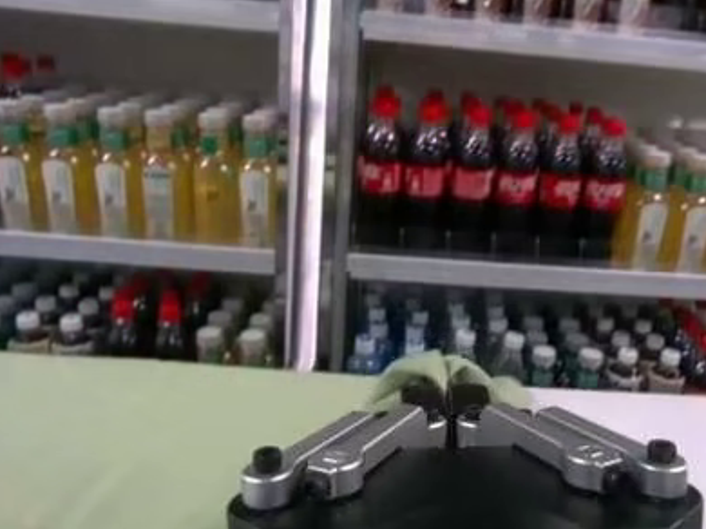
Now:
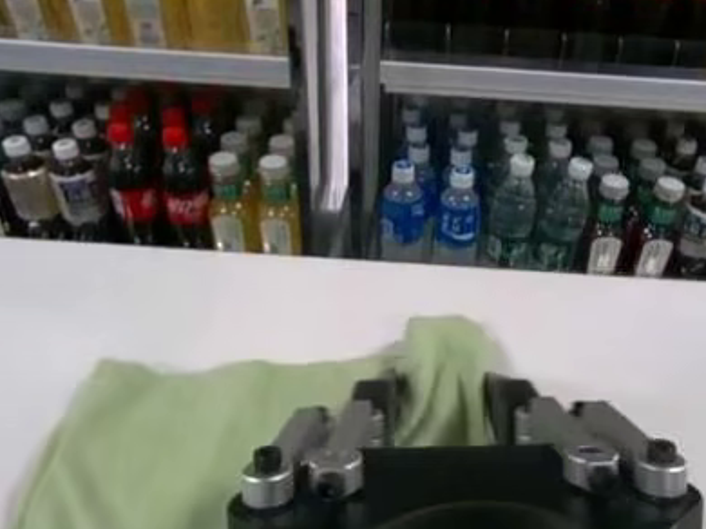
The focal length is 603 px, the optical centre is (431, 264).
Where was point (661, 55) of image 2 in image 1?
[570, 250]
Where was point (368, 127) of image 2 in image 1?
[336, 309]
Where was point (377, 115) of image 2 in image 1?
[344, 298]
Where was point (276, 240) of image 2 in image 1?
hidden
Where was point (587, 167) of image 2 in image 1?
[520, 339]
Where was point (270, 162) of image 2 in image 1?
[250, 335]
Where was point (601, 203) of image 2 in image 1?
[534, 370]
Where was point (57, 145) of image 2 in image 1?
[64, 320]
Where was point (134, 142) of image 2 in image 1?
[133, 317]
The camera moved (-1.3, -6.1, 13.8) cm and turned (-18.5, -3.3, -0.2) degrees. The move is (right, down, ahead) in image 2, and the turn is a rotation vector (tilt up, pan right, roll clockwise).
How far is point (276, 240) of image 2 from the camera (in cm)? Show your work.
Same point in image 1: hidden, so can't triangulate
Estimated depth ≈ 89.1 cm
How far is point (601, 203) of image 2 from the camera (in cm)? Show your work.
Same point in image 1: (534, 370)
Lens distortion: small
Corrected for the turn = (534, 370) rotated by (18.5, 3.3, 0.2) degrees = (570, 174)
Parallax in x = 570 - 601 = -31 px
Pixels from centre = 570 - 431 = 139 px
Depth = (focal length × move right - pixels from centre × move ahead) / parallax = (603 × (-1.3) - 139 × 13.8) / (-31) = (-783.9 - 1918.2) / (-31) = -2702.1 / (-31) = 87.2 cm
